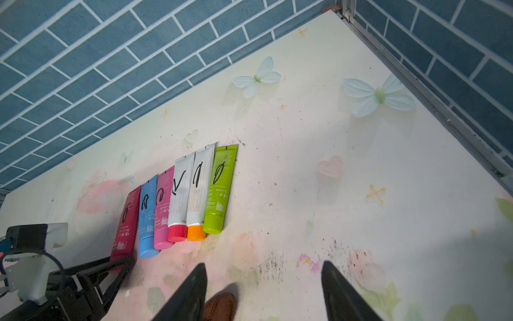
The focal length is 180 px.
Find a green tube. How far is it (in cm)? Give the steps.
Pixel: (220, 188)
Edges: (211, 234), (227, 146)
Apparent size = sqrt((227 - 211)**2 + (234 - 146)**2) = 89 px
Real size ~ 15.3 cm
Depth = focal length * real size / apparent size = 180 * 15.3 / 89 = 30.9 cm
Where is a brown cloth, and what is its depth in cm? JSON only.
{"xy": [220, 304], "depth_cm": 24.7}
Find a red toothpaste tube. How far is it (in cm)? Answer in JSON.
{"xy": [129, 220], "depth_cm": 35.1}
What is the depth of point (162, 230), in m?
0.304
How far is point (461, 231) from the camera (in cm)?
20.3
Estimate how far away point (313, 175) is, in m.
0.284
